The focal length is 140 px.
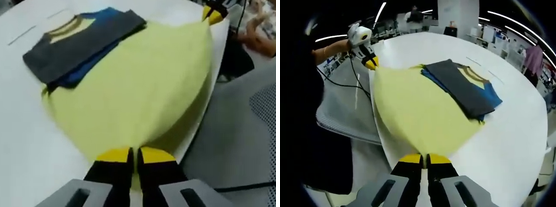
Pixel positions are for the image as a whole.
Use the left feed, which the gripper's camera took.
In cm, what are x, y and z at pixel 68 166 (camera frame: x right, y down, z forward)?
(-10.0, 9.5, 17.4)

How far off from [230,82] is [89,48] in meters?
0.310

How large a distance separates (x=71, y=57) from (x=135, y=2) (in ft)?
1.191

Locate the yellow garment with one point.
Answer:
[138,87]

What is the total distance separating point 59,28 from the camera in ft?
1.057

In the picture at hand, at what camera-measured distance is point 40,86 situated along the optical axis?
0.761ft

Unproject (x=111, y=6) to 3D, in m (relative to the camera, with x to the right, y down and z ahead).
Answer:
(-0.095, -0.346, 0.414)

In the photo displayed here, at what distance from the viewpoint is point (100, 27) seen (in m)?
0.326

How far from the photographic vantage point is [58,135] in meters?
0.194

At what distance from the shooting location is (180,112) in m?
0.160

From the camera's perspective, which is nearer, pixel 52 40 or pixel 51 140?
pixel 51 140

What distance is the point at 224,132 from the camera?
7.41 inches

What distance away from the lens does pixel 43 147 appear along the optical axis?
0.180 m

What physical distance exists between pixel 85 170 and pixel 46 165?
0.065m

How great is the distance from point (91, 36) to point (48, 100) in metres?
0.189

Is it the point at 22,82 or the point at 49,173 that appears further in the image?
the point at 22,82

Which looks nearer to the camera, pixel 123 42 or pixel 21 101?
pixel 21 101

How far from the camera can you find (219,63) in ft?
1.012
